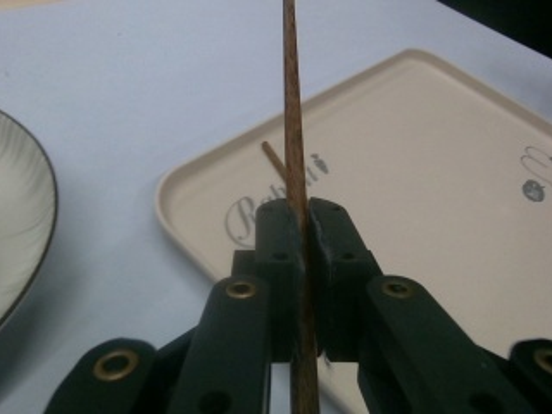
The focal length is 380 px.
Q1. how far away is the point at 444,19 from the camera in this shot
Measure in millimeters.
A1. About 544 mm.

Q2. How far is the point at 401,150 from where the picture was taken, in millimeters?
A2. Around 309 mm.

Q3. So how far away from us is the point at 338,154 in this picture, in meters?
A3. 0.284 m.

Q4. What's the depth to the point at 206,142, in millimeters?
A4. Roughly 261 mm.

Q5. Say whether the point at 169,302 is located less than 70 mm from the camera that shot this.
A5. Nope.

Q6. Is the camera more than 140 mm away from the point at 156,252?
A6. Yep.

